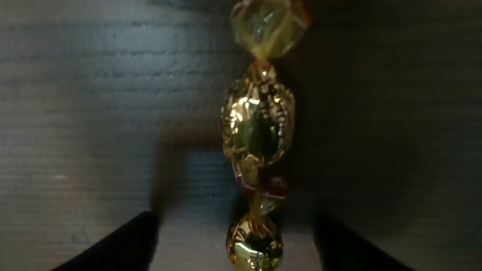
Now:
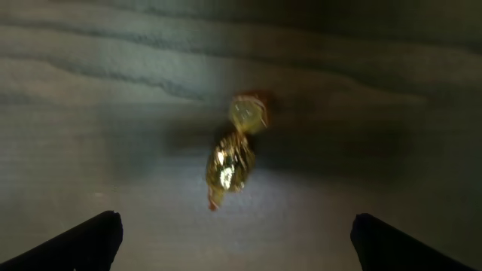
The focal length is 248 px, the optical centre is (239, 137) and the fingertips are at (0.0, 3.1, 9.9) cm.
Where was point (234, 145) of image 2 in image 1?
[257, 83]
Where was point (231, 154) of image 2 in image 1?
[253, 99]
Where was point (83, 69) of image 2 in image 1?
out of view
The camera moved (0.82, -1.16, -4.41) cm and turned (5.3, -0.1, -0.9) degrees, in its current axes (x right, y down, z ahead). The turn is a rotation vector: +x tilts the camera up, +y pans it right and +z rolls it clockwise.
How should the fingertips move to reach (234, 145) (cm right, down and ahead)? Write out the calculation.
In image 1: (257, 83)
Lens distortion: small
Without the rotation = (257, 83) rotated by (-5.3, 0.1, 0.9) degrees = (258, 107)
Parallax in y = 107 - 145 = -38 px
Pixels from centre = 107 - 137 = -30 px
Depth = (focal length * move down - pixels from centre * move ahead) / parallax = (248 * (-1.16) - (-30) * (-4.41)) / (-38) = (-287.68 - 132.3) / (-38) = -419.98 / (-38) = 11.1 cm
Right of the camera = (x - centre x) * depth / focal length = (234 - 239) * 11.1 / 248 = -0.2 cm
Down from the camera = (y - centre y) * depth / focal length = (145 - 137) * 11.1 / 248 = 0.4 cm
Offset = (right, down, depth) - fingertips = (-0.2, 0.4, 11.1) - (0.0, 3.1, 9.9) = (-0.2, -2.7, 1.2) cm
Between the fingers? no
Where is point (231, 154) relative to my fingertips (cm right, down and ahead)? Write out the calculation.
In image 1: (253, 99)
Lens distortion: small
Without the rotation = (253, 99) rotated by (-5.3, 0.1, 0.9) degrees = (254, 122)
Parallax in y = 122 - 154 = -32 px
Pixels from centre = 122 - 137 = -15 px
Depth = (focal length * move down - pixels from centre * move ahead) / parallax = (248 * (-1.16) - (-15) * (-4.41)) / (-32) = (-287.68 - 66.15) / (-32) = -353.83 / (-32) = 11.1 cm
Right of the camera = (x - centre x) * depth / focal length = (231 - 239) * 11.1 / 248 = -0.4 cm
Down from the camera = (y - centre y) * depth / focal length = (154 - 137) * 11.1 / 248 = 0.8 cm
Offset = (right, down, depth) - fingertips = (-0.4, 0.8, 11.1) - (0.0, 3.1, 9.9) = (-0.4, -2.3, 1.2) cm
Between the fingers? no
